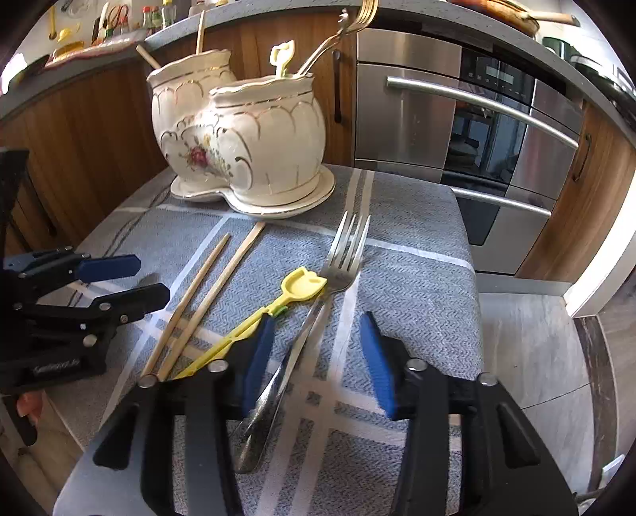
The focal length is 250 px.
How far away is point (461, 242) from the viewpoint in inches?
7.22

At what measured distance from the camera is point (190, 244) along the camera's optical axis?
0.644 feet

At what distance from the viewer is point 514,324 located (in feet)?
2.049

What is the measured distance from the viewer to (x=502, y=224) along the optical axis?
514mm

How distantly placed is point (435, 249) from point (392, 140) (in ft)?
1.175

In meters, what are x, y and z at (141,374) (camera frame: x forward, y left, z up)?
(0.113, 0.109, -0.072)

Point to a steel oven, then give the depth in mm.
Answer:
(457, 131), 390 mm

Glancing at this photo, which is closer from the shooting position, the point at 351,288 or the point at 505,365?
the point at 351,288

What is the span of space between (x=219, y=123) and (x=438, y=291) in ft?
0.623

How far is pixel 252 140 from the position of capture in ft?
0.469

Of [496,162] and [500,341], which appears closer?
[496,162]

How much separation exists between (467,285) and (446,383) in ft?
0.365

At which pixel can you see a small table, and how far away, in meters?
[417,246], 0.180 meters

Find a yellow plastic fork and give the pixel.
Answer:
(270, 310)

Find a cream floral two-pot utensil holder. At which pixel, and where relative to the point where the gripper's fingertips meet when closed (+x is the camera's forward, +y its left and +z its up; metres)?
[243,143], offset (0.015, 0.049, 0.114)

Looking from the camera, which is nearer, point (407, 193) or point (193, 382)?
point (193, 382)

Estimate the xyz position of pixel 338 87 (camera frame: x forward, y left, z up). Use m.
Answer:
(0.367, -0.043, 0.318)

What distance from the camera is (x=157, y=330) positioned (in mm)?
137

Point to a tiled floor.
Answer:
[529, 330]

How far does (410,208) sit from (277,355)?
174 mm

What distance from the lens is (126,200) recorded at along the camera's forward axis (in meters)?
0.274

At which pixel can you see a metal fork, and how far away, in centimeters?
(340, 278), 16.3 centimeters

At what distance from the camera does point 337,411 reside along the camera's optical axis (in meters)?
0.104
